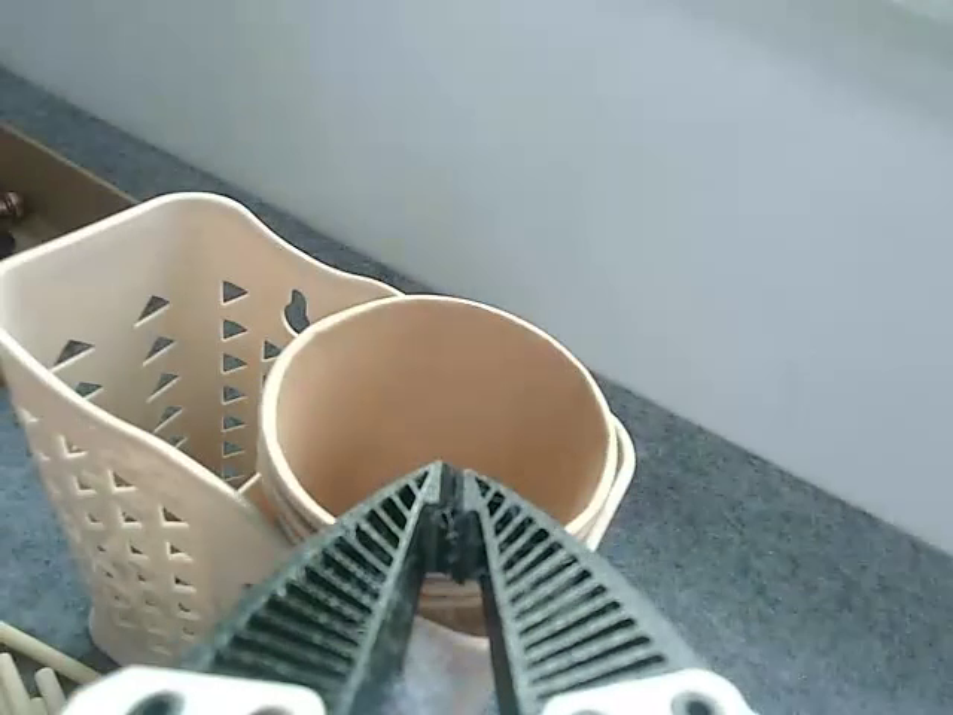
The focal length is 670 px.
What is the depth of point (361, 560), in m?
0.100
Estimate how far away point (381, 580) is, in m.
0.096
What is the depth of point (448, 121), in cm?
39.3
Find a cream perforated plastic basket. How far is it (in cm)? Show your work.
Position in the image: (143, 321)
Endpoints: (77, 560), (232, 202)
Size in pixels = √((232 − 77)² + (560 − 202)²) = 390 px
True size ≈ 12.1 cm
Distance = focal length × true size ÷ size in pixels = 670 × 12.1 ÷ 390 = 20.8 cm
